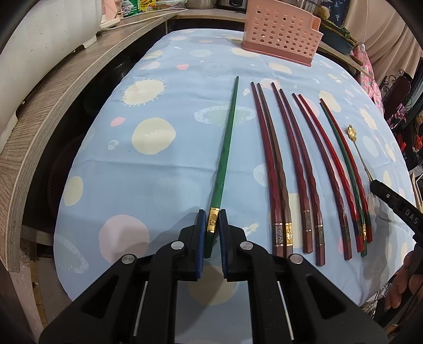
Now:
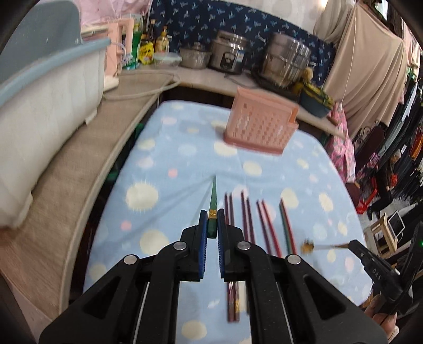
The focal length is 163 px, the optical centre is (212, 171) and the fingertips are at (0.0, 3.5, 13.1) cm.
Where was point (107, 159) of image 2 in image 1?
[101, 55]
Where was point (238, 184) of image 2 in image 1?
[265, 78]
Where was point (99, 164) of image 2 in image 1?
[91, 62]
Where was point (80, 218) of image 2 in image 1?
[54, 106]
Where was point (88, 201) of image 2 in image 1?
[69, 89]
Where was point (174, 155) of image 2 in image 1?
[185, 57]
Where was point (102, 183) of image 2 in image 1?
[92, 76]
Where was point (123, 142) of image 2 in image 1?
[122, 45]
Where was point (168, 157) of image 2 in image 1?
[178, 59]
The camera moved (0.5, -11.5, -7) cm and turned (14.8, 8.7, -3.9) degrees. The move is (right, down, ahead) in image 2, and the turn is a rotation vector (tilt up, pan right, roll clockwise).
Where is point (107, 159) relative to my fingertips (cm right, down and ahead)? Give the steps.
Same point in image 1: (101, 55)
Lens distortion: too large to triangulate
Depth ≈ 22.9 cm
Right of the camera ≈ -17.3 cm
Down from the camera ≈ -2.0 cm
From the fingertips = (right, down, depth) - fingertips = (-17.3, -2.0, 22.9) - (0.0, 3.5, 13.1) = (-17.3, -5.5, 9.8) cm
Would the fingertips close on that exact spot? no
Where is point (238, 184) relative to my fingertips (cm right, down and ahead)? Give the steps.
Same point in image 1: (265, 78)
Lens distortion: too large to triangulate
Depth ≈ 34.3 cm
Right of the camera = (x - centre x) · depth / focal length = (238 - 212) · 34.3 / 163 = 5.5 cm
Down from the camera = (y - centre y) · depth / focal length = (184 - 171) · 34.3 / 163 = 2.7 cm
From the fingertips = (right, down, depth) - fingertips = (5.5, 2.7, 34.3) - (0.0, 3.5, 13.1) = (5.5, -0.8, 21.2) cm
Would the fingertips close on that exact spot? no
